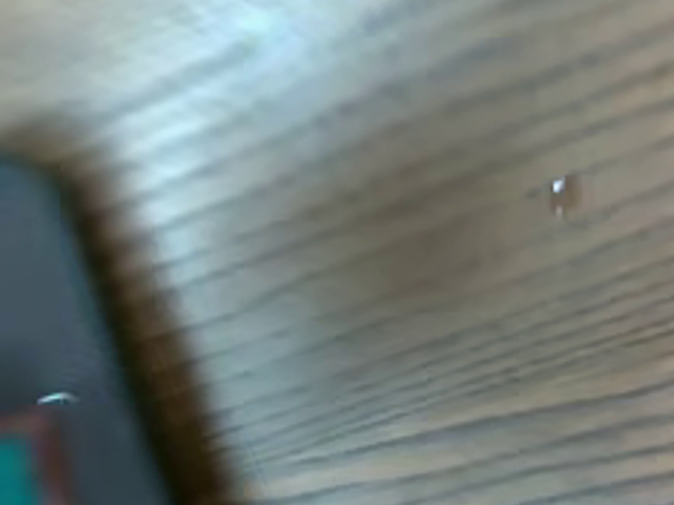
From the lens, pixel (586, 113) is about 26cm away.
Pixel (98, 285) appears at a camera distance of 27cm.
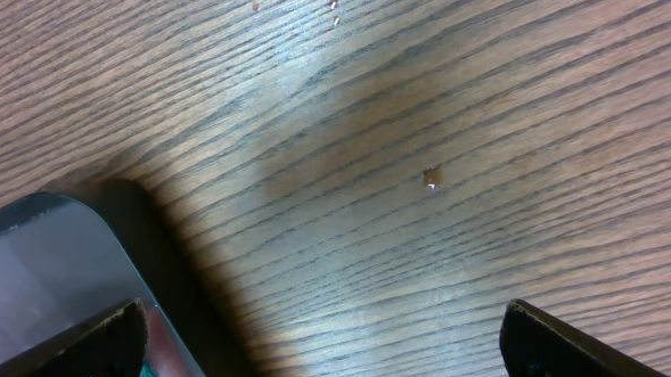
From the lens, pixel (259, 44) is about 16cm away.
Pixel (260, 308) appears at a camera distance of 20cm.
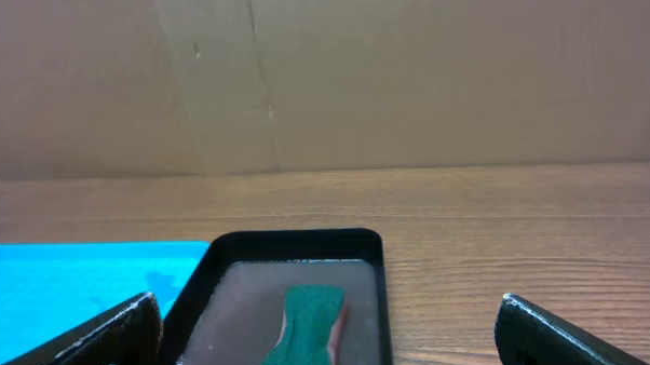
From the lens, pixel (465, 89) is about 54cm away.
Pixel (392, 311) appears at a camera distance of 33cm.
